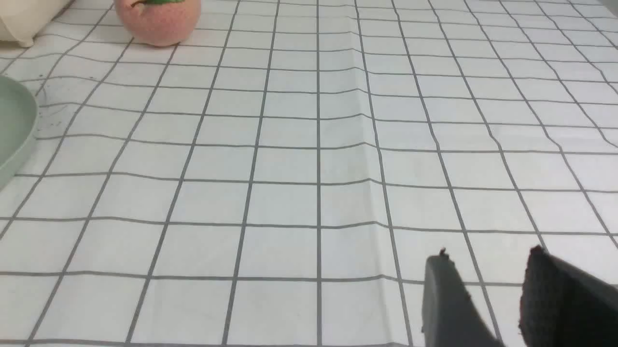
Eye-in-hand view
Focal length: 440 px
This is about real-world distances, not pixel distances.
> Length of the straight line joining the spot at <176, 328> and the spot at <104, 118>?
The distance from the spot at <176, 328> to the spot at <104, 118> is 19.9 cm.
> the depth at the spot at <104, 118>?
From the lens, the spot at <104, 118> is about 34.4 cm away.
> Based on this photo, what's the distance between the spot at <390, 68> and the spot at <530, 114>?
The Euclidean distance from the spot at <390, 68> to the spot at <530, 114> measures 13.0 cm.
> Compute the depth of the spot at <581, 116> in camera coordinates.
Measured from the camera, the spot at <581, 116> is 36.9 cm away.
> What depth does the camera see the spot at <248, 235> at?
The spot at <248, 235> is at a depth of 26.5 cm.
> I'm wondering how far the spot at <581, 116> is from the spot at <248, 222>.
A straight line from the spot at <248, 222> to the spot at <581, 116> would be 29.2 cm long.
